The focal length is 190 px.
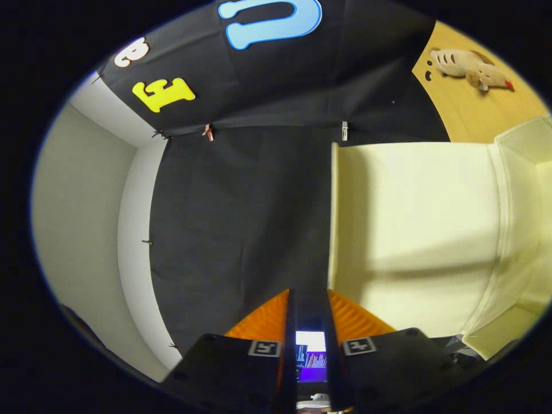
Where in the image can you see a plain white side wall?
(78,230)

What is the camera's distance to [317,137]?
0.845m

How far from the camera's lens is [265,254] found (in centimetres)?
82.8

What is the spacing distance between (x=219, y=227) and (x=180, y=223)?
11.98 inches

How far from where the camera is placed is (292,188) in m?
0.843

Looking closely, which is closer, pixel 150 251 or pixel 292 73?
pixel 292 73

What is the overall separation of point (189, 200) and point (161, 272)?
586mm

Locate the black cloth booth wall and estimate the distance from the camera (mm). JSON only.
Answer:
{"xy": [234, 190], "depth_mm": 955}

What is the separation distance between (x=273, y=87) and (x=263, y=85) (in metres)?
0.050

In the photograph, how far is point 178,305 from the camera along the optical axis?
3.076 feet

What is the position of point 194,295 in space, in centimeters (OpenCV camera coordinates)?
(-50.5, 57.1, 91.7)

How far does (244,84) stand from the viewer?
693mm

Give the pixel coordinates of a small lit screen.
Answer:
(311, 354)

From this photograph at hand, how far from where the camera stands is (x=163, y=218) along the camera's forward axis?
1.108 meters

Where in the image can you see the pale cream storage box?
[411,230]

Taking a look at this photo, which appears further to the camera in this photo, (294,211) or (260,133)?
(260,133)

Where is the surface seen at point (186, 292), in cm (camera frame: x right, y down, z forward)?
(-56.9, 56.9, 93.8)

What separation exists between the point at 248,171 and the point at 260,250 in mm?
450

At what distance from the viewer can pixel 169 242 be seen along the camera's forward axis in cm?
104.5

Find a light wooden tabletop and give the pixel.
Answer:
(469,108)

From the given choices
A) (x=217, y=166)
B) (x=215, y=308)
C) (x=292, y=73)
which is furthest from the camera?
(x=217, y=166)

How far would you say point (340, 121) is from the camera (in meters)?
0.781
